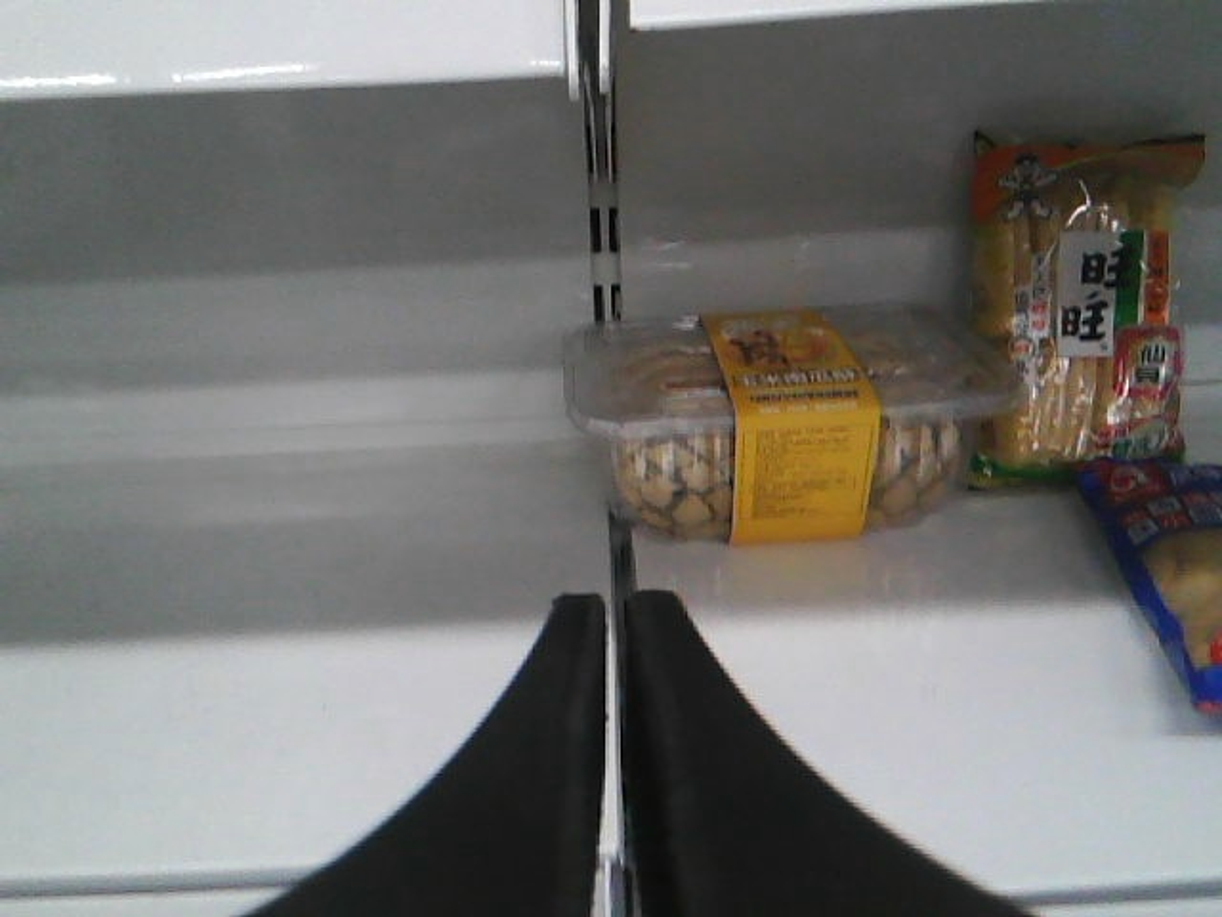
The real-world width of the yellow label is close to 7.2cm.
